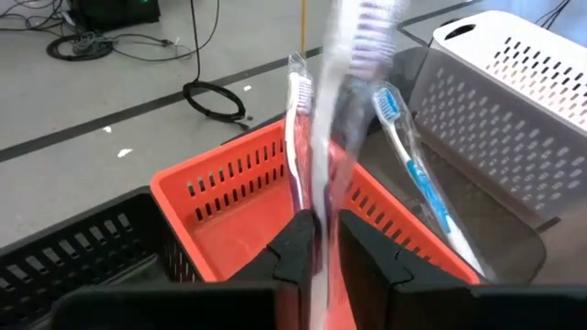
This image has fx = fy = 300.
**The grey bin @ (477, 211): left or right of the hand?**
right

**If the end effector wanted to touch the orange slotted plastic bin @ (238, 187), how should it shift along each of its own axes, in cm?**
left by 5.1; down by 2.8; forward by 9.4

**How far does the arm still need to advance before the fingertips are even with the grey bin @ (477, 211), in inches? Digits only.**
5.1

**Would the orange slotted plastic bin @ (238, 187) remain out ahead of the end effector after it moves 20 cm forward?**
No.

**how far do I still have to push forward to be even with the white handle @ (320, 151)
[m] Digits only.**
0.007

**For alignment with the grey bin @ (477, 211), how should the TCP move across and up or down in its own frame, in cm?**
right by 14.5; down by 6.6

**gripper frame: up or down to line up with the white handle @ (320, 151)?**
up

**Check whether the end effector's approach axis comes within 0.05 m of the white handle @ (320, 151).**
Yes.

